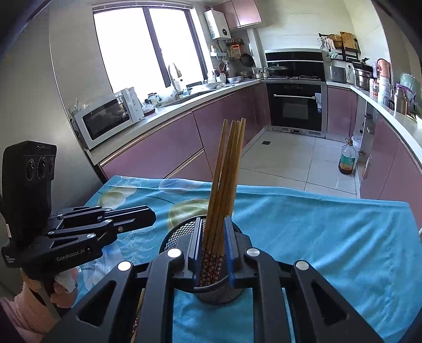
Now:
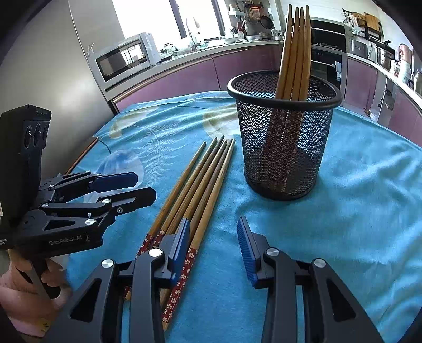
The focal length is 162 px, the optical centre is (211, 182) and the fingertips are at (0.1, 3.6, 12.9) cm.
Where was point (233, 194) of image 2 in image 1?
[182, 297]
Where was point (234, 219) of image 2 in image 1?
[181, 314]
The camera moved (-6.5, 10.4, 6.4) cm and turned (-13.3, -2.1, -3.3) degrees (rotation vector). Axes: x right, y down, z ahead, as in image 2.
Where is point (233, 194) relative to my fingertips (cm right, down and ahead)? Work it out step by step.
In image 1: (182, 297)
Lens distortion: too large to triangulate
Depth by eye: about 16.0 cm
Right of the camera = (x - centre x) * depth / focal length = (233 - 211) * 16.0 / 162 = 2.2 cm
Down from the camera = (y - centre y) * depth / focal length = (194 - 182) * 16.0 / 162 = 1.2 cm
From the fingertips = (right, down, depth) - fingertips = (2.2, 1.2, 16.0) - (0.1, 3.6, 12.9) = (2.1, -2.4, 3.1) cm
Is that point where the fingertips would close? no
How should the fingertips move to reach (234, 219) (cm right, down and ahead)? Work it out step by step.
In image 1: (181, 314)
Lens distortion: too large to triangulate
Depth by eye: about 14.1 cm
Right of the camera = (x - centre x) * depth / focal length = (234 - 211) * 14.1 / 162 = 2.0 cm
Down from the camera = (y - centre y) * depth / focal length = (219 - 182) * 14.1 / 162 = 3.2 cm
From the fingertips = (right, down, depth) - fingertips = (2.0, 3.2, 14.1) - (0.1, 3.6, 12.9) = (1.9, -0.4, 1.2) cm
Is that point where the fingertips would close? maybe
